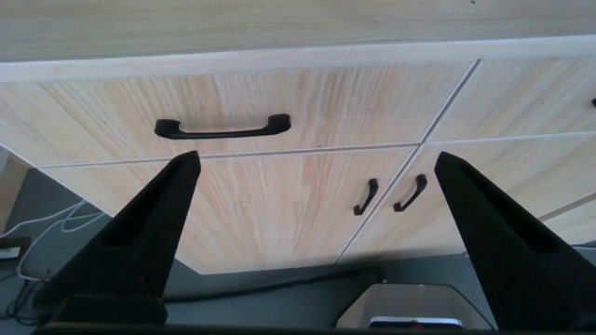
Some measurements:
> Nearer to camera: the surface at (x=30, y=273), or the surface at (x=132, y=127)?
The closer one is the surface at (x=132, y=127).
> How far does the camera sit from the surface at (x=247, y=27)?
Roughly 23.9 cm from the viewpoint.
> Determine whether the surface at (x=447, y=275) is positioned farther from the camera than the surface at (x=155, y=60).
yes
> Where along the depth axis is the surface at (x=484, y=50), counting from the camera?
Close to 24.8 cm.
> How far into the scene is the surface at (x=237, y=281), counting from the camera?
96.1 cm from the camera.
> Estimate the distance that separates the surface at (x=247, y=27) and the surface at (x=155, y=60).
I get 7.2 cm.
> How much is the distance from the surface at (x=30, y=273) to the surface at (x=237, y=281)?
That's roughly 62.9 cm.
